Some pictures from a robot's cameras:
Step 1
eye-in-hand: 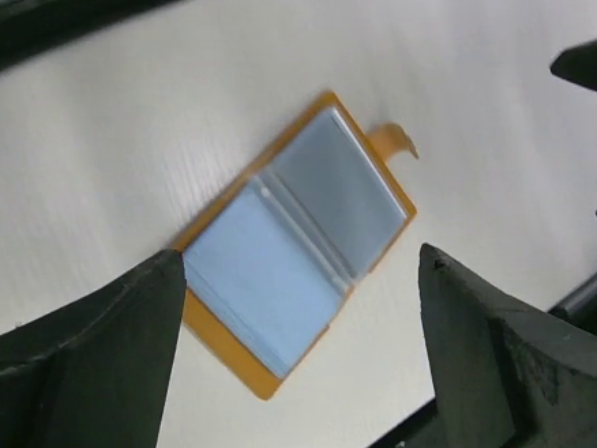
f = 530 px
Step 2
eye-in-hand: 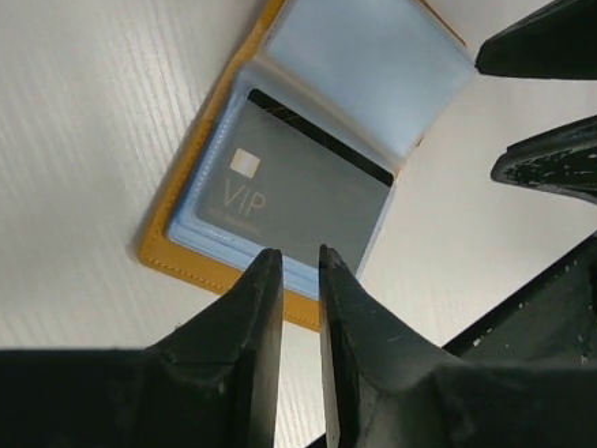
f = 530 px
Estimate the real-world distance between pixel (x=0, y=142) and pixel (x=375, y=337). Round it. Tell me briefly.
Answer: Roughly 5 inches.
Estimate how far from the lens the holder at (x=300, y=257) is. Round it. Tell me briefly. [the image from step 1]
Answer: Its depth is about 12 inches.
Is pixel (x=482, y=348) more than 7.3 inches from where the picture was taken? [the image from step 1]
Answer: No.
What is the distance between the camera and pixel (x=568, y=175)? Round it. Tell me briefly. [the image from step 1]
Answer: About 18 inches.
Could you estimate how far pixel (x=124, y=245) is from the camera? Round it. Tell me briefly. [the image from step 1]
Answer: Its depth is about 10 inches.
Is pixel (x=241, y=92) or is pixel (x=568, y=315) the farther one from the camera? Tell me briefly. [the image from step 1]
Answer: Pixel (x=568, y=315), it's more distant.
